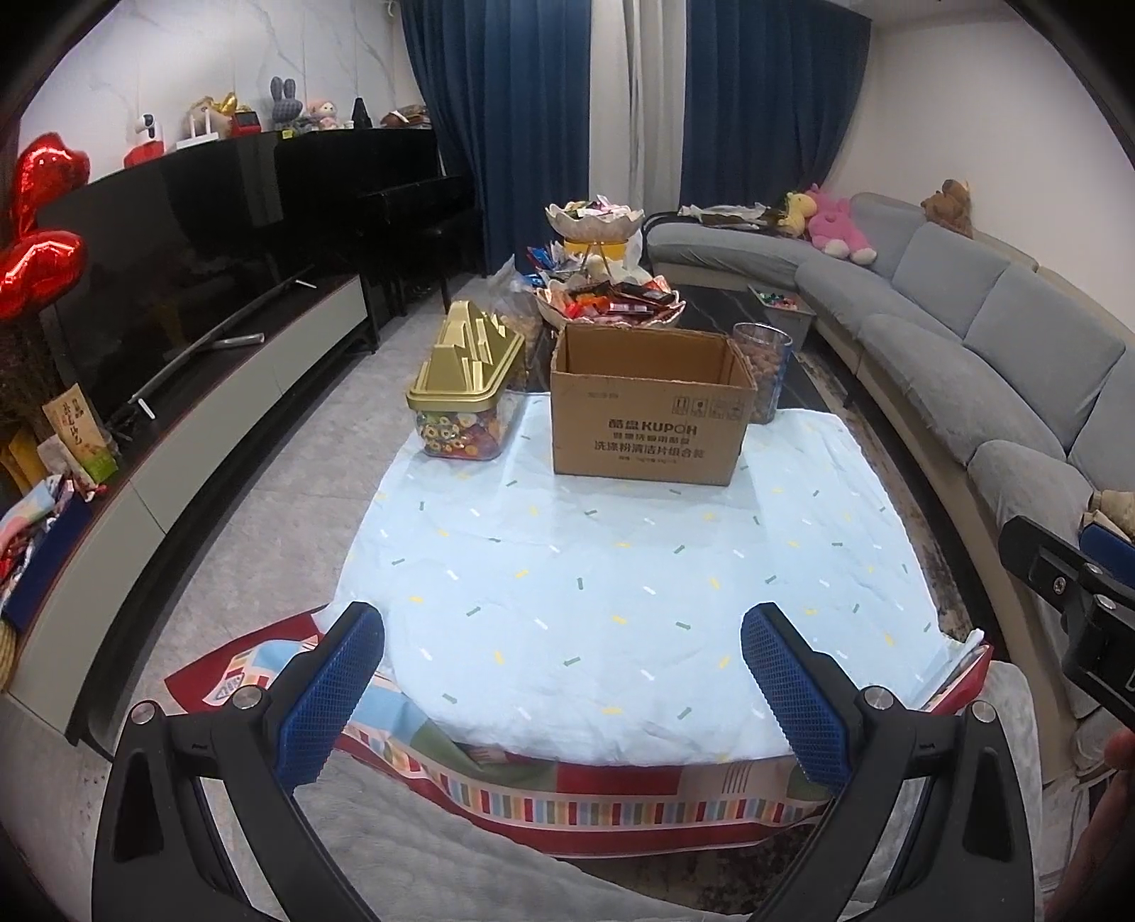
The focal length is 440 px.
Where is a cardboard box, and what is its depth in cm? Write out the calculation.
Location: (644, 405)
Endpoints: (551, 397), (751, 411)
Apparent size = √((751 - 551)² + (411 - 397)²) = 200 px
Real size ≈ 22.9 cm
Distance = focal length · real size / apparent size = 440 · 22.9 / 200 = 50.4 cm
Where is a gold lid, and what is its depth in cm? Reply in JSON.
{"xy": [474, 353], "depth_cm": 54.4}
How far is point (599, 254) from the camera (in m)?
1.056
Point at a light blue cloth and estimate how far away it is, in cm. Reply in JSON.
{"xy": [565, 619], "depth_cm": 40.9}
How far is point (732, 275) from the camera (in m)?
1.843
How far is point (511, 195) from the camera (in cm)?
229.2
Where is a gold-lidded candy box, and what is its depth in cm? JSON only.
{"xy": [462, 398], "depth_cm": 52.4}
